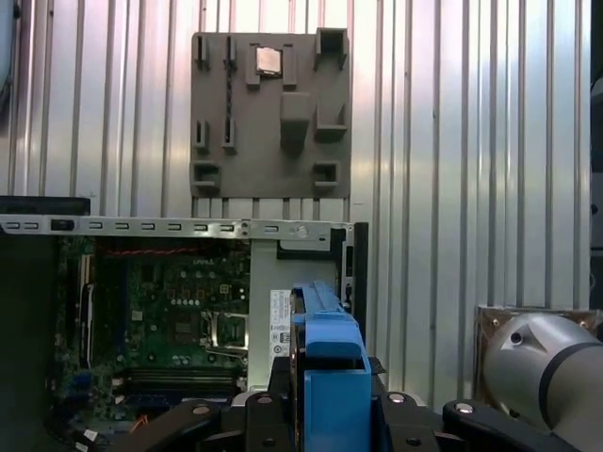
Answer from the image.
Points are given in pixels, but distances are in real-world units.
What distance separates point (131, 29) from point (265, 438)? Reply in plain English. The distance of point (131, 29) from point (265, 438) is about 0.557 m.
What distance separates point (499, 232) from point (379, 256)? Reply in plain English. The distance of point (499, 232) from point (379, 256) is about 0.169 m.
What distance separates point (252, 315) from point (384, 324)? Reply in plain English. The distance of point (252, 315) from point (384, 324) is about 0.230 m.
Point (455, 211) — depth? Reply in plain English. Point (455, 211) sits 0.500 m from the camera.
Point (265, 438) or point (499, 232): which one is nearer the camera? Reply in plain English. In this photo, of point (265, 438) and point (499, 232), the one closer to the camera is point (265, 438).
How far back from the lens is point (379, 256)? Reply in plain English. Seen from the camera, point (379, 256) lies at a depth of 0.495 m.
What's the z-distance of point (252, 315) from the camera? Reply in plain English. The z-distance from the camera to point (252, 315) is 0.331 m.
